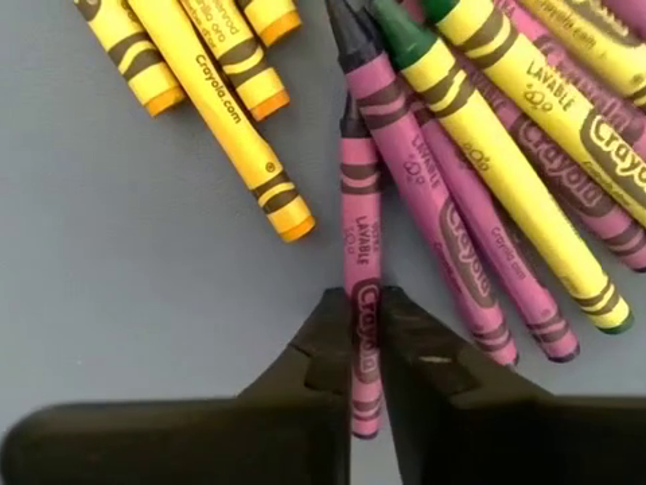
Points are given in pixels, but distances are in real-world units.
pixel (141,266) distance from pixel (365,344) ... 53 mm
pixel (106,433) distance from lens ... 35 mm
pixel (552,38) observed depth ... 74 mm
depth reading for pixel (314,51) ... 82 mm
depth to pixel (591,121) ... 76 mm
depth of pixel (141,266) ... 99 mm
